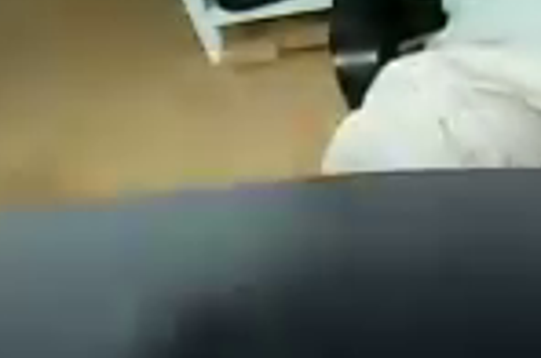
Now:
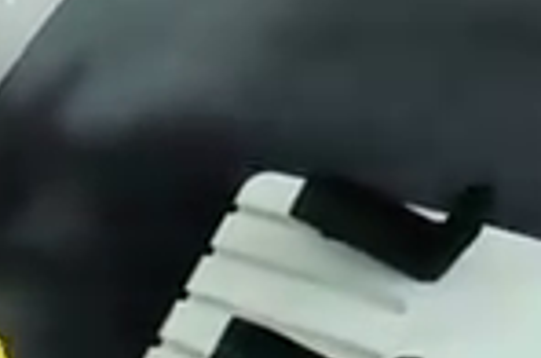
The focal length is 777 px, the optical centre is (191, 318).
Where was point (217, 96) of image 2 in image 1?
out of view
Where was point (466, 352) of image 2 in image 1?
out of view
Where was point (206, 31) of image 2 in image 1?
out of view
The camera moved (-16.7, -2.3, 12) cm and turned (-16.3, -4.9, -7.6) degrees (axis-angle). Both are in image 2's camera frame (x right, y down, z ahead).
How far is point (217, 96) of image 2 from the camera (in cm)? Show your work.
In image 1: out of view, so can't triangulate
Estimated depth ~ 34.0 cm
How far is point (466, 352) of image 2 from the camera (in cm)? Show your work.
In image 1: out of view, so can't triangulate
Estimated depth ~ 23.4 cm
